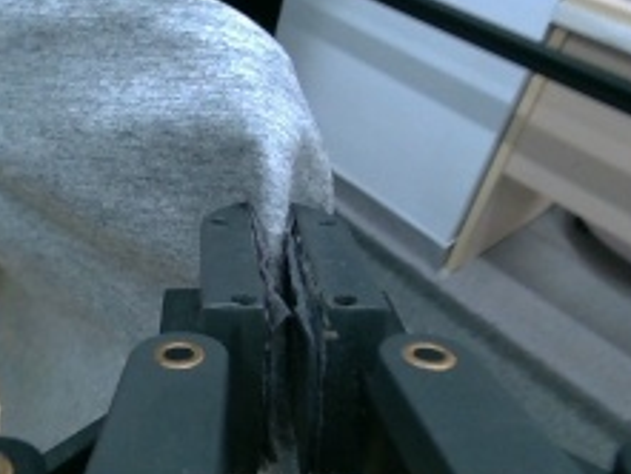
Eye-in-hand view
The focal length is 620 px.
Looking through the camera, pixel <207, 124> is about 11 cm away.
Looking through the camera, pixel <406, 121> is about 161 cm away.
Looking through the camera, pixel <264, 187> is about 11 cm away.
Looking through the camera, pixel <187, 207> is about 11 cm away.
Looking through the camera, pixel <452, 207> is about 161 cm away.
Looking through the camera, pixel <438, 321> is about 155 cm away.
